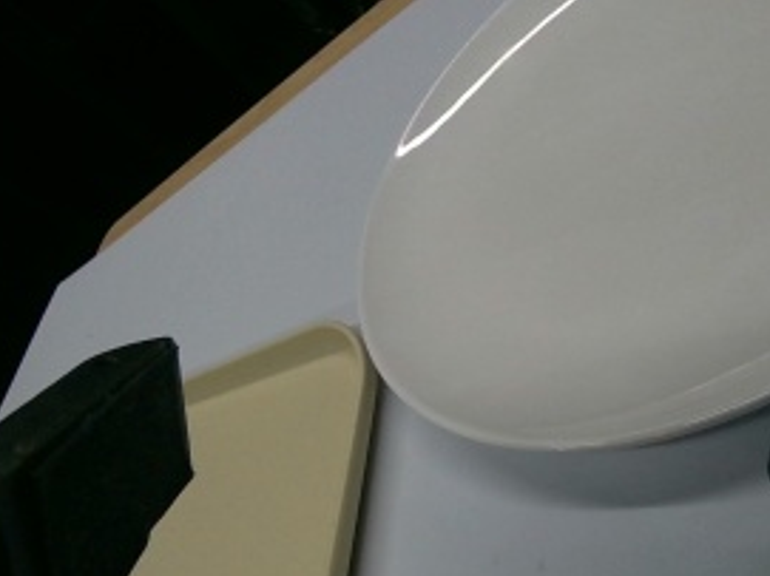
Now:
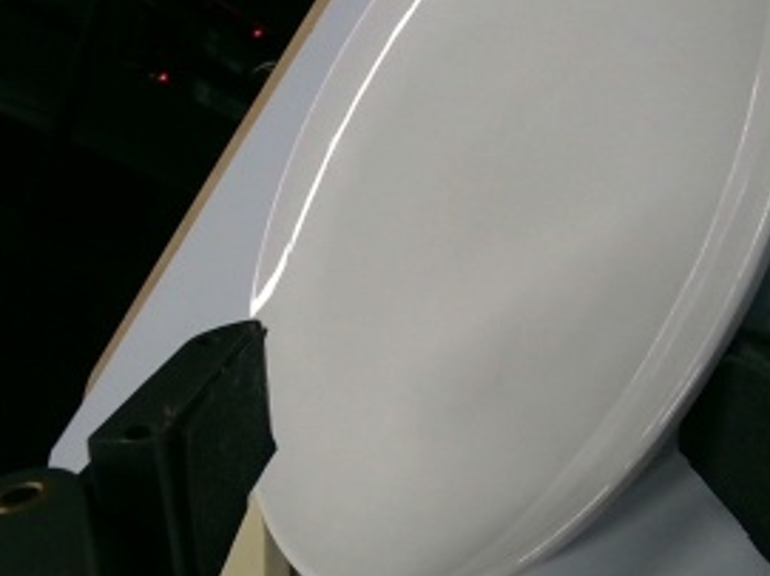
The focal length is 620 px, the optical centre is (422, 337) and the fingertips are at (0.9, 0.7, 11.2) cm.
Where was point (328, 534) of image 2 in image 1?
[418, 365]
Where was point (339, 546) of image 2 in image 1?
[425, 379]
